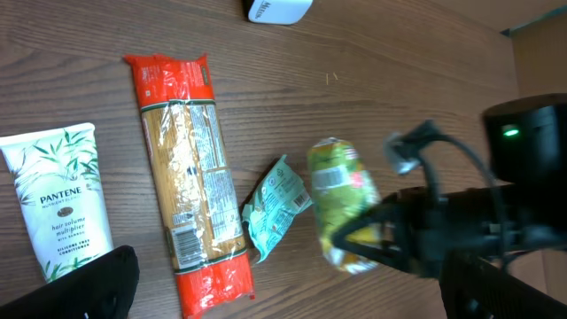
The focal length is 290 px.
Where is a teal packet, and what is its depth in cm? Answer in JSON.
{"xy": [280, 200], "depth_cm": 37.5}
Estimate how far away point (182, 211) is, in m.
0.312
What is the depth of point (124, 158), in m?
0.315
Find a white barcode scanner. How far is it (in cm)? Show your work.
Pixel: (262, 13)
Endpoints: (248, 12), (306, 12)
Apparent span = 306 - 248 = 58 px
Physical span ≈ 8.6 cm
Depth = focal length × physical span / apparent span = 290 × 8.6 / 58 = 43.0 cm
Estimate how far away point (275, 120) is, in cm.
41.5
